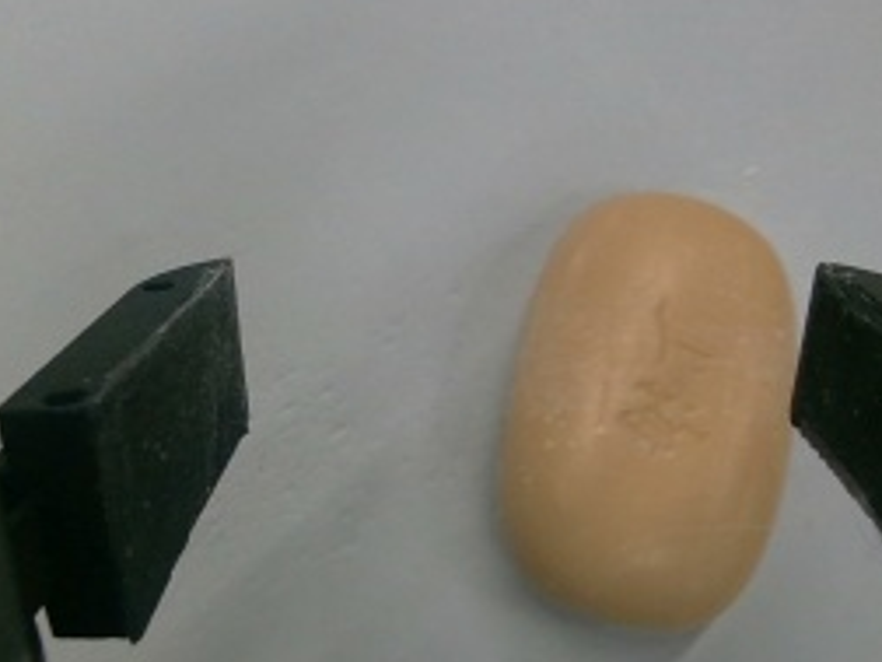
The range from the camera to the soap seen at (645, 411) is 14.9 centimeters.
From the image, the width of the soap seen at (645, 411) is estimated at 5.7 centimeters.
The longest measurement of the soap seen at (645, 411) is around 9.1 centimeters.
